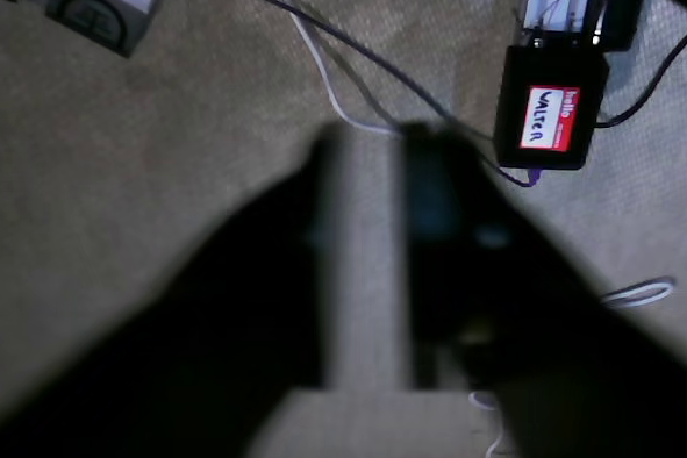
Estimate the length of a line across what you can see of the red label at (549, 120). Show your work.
True span ≈ 7.3 cm
Edge pixels: (544, 150), (555, 86)
Span in the image = sqrt((555 - 544)^2 + (150 - 86)^2) = 65 px
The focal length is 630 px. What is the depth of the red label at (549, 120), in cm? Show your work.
Depth = focal length * true span / span in the image = 630 * 7.3 / 65 = 70.8 cm
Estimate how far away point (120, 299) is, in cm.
98.7
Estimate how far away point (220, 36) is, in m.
0.73
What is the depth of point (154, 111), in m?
0.79
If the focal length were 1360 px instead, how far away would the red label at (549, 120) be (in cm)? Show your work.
Depth = focal length * true span / span in the image = 1360 * 7.3 / 65 = 152.7 cm
